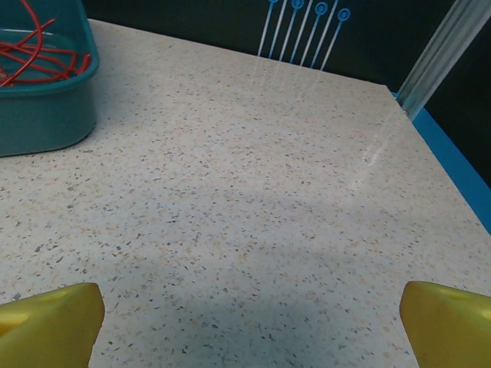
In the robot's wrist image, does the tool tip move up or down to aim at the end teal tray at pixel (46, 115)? up
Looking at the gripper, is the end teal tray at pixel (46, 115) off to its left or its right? left
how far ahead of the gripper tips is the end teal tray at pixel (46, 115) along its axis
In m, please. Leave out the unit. 0.145
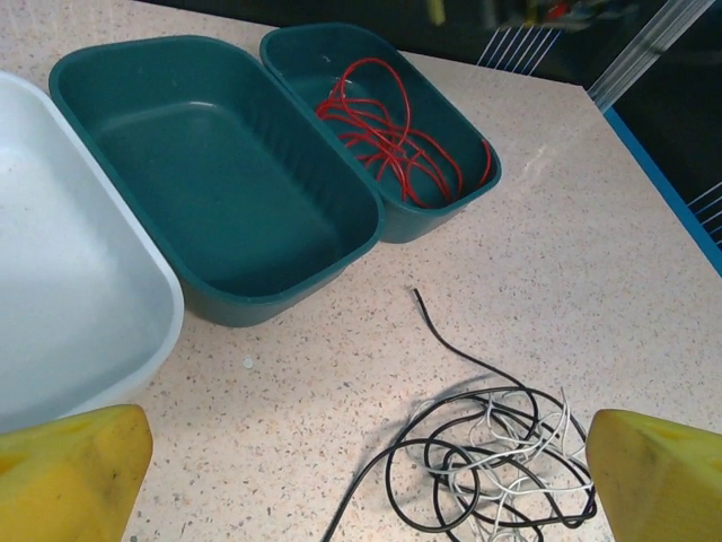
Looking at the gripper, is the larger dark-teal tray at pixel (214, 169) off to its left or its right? left
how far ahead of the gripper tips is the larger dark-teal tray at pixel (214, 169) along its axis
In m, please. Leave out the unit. 0.309
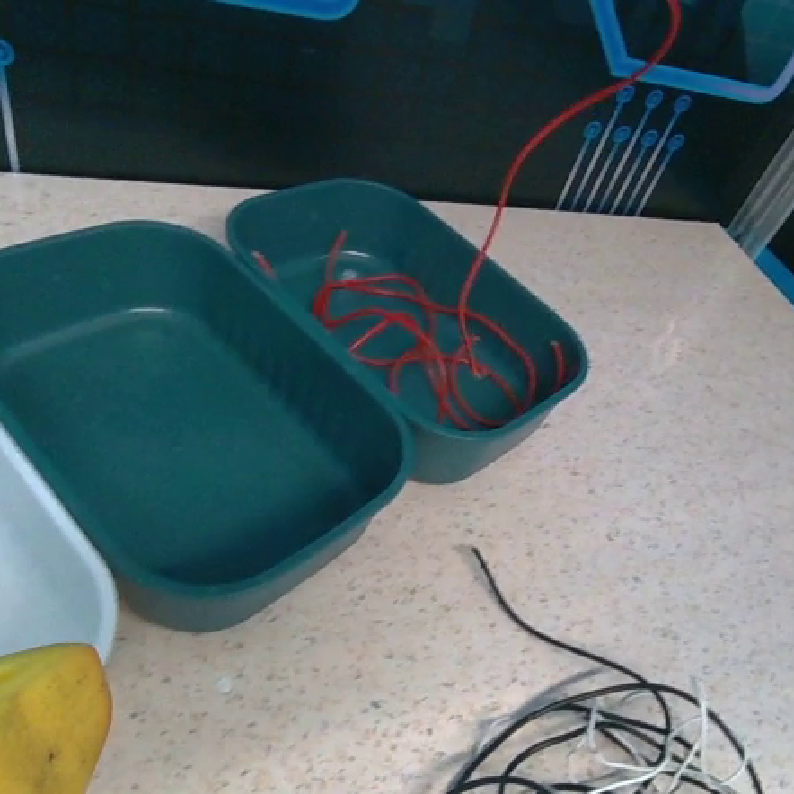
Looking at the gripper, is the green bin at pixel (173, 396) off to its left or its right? left
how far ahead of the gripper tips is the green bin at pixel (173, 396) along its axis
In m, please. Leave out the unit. 0.316
